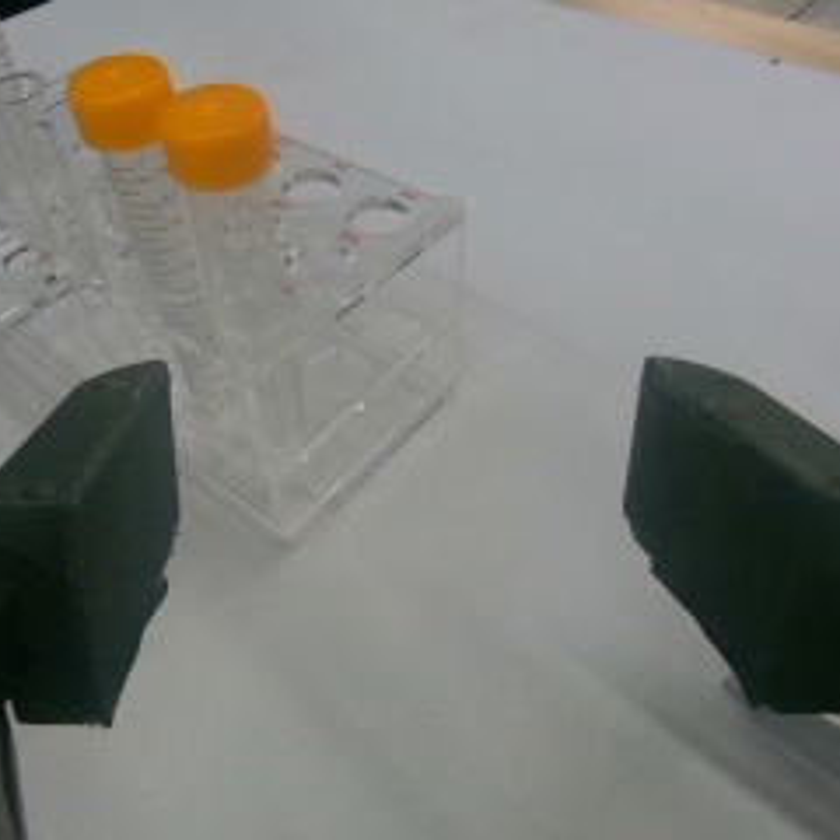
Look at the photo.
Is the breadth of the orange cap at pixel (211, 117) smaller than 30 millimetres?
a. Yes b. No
a
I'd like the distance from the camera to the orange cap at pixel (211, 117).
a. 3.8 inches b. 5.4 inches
b
